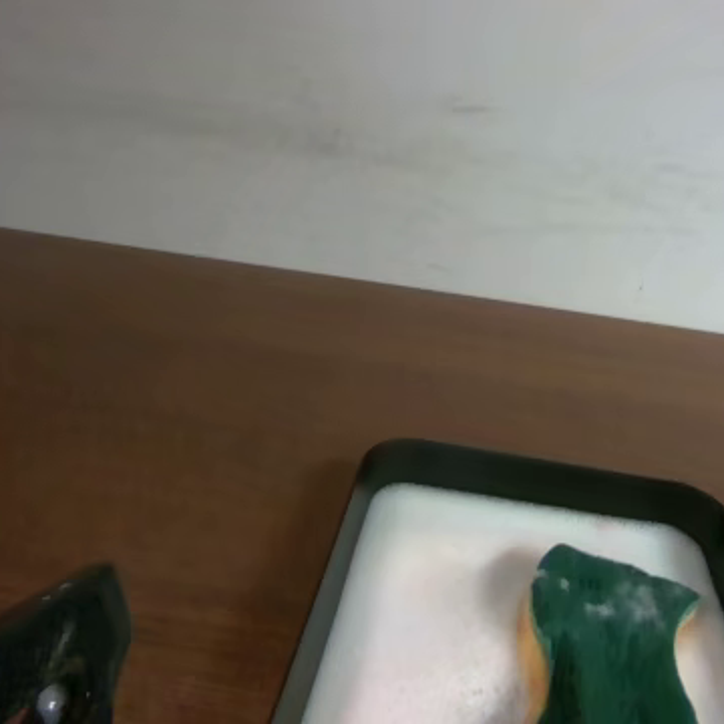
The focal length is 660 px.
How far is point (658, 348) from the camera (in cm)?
54.5
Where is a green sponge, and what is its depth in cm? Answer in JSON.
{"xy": [606, 614], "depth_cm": 26.5}
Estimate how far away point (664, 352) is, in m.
0.54
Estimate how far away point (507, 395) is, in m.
0.46
